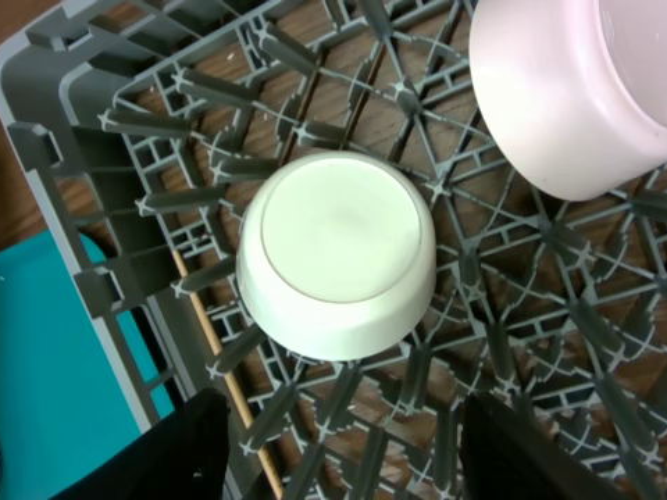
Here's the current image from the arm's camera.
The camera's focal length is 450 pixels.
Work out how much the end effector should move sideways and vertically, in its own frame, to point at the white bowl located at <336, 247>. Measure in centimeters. Left 0.4 cm and down 2.2 cm
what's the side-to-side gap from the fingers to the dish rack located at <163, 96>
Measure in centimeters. Left 13.2 cm
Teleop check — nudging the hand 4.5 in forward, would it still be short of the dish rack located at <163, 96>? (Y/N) Y
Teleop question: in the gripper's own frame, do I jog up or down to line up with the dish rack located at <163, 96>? Up
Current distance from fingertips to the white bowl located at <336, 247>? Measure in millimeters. About 133 mm
